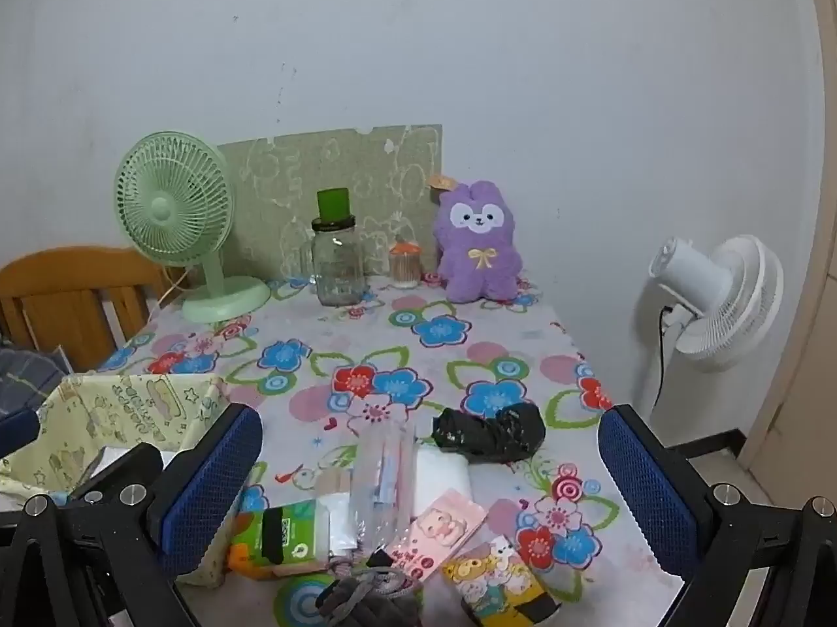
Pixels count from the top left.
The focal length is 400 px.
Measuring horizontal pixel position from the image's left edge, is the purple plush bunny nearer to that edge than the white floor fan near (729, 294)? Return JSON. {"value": "yes"}
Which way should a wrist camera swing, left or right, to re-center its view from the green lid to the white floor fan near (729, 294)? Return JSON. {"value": "right"}
